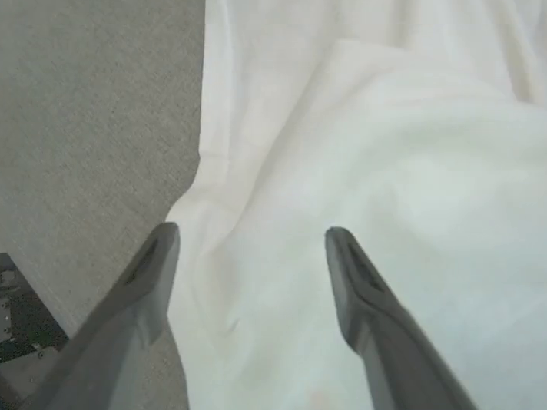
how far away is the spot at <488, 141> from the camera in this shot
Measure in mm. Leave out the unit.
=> 139
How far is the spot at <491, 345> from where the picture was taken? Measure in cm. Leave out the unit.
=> 13.1
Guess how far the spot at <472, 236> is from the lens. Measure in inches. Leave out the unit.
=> 5.4
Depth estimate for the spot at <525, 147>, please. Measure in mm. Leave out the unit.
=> 138
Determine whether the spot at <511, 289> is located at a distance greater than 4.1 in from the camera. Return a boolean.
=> True
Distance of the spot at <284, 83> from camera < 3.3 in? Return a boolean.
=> False
